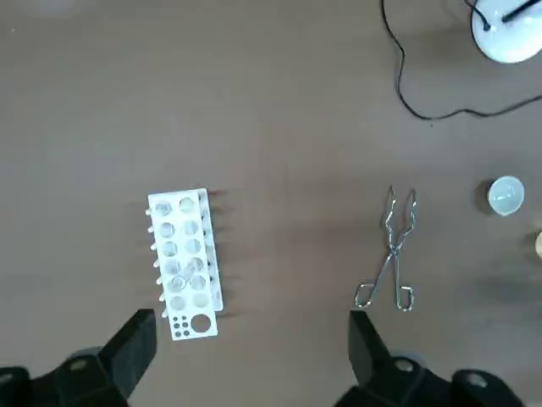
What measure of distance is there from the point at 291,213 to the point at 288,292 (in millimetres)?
145

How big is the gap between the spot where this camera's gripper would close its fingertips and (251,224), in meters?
0.43

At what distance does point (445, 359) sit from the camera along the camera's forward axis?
635 mm

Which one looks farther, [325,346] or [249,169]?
[325,346]

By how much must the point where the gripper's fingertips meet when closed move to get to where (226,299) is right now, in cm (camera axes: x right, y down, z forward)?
(-7.5, 11.5, 44.0)

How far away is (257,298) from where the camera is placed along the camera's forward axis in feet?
1.97

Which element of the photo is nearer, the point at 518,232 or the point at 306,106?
the point at 306,106

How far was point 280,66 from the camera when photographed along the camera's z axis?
1.810 feet

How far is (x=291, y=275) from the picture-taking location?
0.60m

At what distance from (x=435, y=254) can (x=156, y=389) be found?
1.900ft

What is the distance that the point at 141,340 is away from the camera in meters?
0.12

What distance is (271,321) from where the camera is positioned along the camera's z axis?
0.61m

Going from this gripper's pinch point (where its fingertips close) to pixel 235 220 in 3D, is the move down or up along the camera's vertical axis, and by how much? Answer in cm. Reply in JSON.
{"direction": "up", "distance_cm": 2.8}

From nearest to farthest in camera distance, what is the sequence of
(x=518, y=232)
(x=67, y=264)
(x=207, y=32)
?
(x=207, y=32) < (x=67, y=264) < (x=518, y=232)

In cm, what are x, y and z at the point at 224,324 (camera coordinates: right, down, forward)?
(-8.7, 21.3, 60.2)

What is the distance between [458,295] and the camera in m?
0.62

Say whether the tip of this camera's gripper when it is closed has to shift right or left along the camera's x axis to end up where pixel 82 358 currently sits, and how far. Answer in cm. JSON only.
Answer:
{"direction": "left", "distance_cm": 4.9}

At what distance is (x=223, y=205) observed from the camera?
0.57 meters

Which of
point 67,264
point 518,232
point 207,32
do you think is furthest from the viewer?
point 518,232

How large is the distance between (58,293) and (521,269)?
2.806 ft

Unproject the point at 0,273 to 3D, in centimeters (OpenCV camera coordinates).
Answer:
(-47.5, 11.4, 56.9)

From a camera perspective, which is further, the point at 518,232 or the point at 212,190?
the point at 518,232

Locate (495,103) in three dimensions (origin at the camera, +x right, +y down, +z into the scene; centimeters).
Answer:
(39.7, -18.5, 57.9)

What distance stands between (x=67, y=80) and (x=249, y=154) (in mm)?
322

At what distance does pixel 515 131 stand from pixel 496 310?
1.113 feet

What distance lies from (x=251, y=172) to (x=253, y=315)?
0.851 feet

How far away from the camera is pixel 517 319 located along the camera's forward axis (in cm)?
63.2
